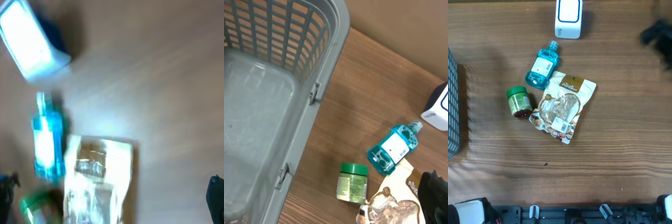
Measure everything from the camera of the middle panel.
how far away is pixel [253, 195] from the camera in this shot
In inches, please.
The depth is 17.0 in.

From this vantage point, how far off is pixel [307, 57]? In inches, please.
15.8 in.

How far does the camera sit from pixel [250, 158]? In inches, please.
That's 17.8 in.

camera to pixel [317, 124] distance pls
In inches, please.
Estimated at 20.5 in.

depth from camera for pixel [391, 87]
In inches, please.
It's 24.0 in away.

